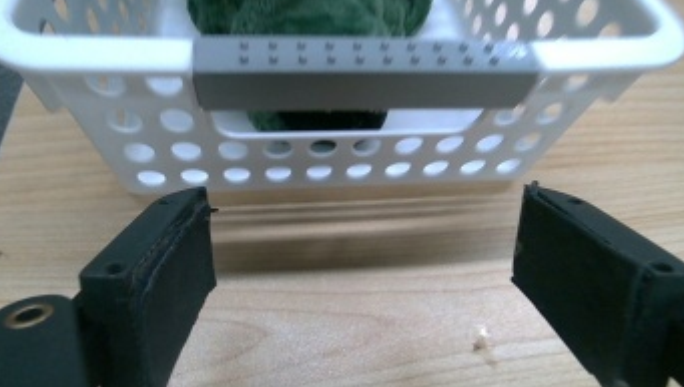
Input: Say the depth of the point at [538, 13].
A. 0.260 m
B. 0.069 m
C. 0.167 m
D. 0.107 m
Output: C.
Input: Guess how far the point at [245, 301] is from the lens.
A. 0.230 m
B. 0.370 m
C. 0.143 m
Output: C.
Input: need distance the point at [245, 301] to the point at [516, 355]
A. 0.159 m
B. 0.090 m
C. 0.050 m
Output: B.
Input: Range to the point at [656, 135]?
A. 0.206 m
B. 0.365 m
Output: A.
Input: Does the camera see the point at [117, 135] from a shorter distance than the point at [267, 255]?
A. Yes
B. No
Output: A.
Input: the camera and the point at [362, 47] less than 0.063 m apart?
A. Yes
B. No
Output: B.
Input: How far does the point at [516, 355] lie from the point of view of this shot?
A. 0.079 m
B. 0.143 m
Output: B.
